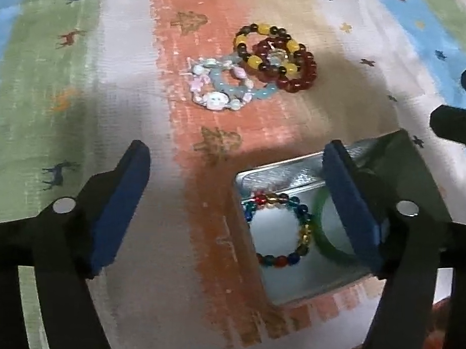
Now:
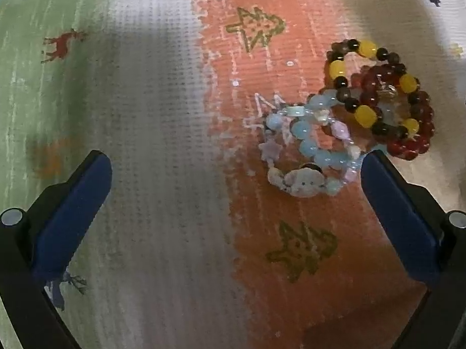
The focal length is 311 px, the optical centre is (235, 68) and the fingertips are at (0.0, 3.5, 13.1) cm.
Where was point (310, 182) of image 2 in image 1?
[218, 99]
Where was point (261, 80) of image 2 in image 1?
[192, 50]
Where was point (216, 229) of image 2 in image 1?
[161, 131]
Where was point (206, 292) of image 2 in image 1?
[154, 169]
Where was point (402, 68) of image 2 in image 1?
[288, 37]
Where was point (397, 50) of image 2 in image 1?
[288, 27]
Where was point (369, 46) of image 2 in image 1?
[265, 27]
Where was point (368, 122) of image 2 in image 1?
[256, 64]
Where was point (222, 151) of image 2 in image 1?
[166, 87]
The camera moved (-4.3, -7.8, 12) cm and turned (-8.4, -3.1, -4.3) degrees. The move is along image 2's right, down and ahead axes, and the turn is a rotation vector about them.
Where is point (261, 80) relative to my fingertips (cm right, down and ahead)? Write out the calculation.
Match in image 1: (192, 50)
Lens distortion: small
With the camera's turn undone = (192, 50) rotated by (8.4, 3.1, 4.3) degrees = (212, 1)
Disparity in y = 1 - 80 = -79 px
Pixels from centre = 1 - 68 = -67 px
Depth = (focal length * move down - pixels from centre * move ahead) / disparity = (311 * (-7.8) - (-67) * 12) / (-79) = (-2425.8 - (-804)) / (-79) = -1621.8 / (-79) = 20.5 cm
Right of the camera = (x - centre x) * depth / focal length = (261 - 235) * 20.5 / 311 = 1.7 cm
Down from the camera = (y - centre y) * depth / focal length = (80 - 68) * 20.5 / 311 = 0.8 cm
From the fingertips = (right, down, depth) - fingertips = (1.7, 0.8, 20.5) - (0.0, 3.5, 13.1) = (1.7, -2.7, 7.4) cm
Would closing now pinch that exact spot? no
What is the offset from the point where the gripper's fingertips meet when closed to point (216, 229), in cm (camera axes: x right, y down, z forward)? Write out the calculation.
Match in image 1: (161, 131)
Lens distortion: too large to triangulate
Depth by eye ≈ 15.4 cm
Right of the camera ≈ -1.0 cm
Down from the camera ≈ 8.8 cm
From the fingertips = (right, down, depth) - fingertips = (-1.0, 8.8, 15.4) - (0.0, 3.5, 13.1) = (-1.0, 5.3, 2.3) cm
Would closing now pinch that exact spot? no
